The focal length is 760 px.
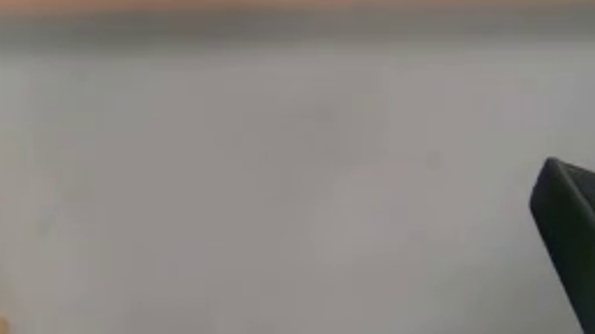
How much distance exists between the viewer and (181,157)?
281mm

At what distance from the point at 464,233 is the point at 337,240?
54 millimetres

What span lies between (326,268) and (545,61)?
0.12 m

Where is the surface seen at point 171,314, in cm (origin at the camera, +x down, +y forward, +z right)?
(6.9, 34.4, -5.9)

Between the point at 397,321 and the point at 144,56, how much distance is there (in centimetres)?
18.9

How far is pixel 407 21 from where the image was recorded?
254 mm

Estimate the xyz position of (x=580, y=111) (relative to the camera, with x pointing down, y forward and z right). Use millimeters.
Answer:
(-20, 291, 102)

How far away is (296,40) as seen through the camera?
0.25 m

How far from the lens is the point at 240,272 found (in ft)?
1.08

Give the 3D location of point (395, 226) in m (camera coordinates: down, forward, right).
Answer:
(0.026, 0.321, 0.040)

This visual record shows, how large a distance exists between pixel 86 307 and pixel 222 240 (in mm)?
76

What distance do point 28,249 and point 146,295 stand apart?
2.30 inches

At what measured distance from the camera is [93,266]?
31.5cm

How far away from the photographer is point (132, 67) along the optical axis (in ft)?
0.83

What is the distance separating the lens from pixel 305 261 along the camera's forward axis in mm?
330

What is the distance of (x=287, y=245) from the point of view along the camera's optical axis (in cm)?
32.1

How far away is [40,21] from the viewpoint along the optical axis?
0.772 feet

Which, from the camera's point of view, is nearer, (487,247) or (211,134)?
(211,134)

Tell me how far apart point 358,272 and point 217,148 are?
0.321 ft
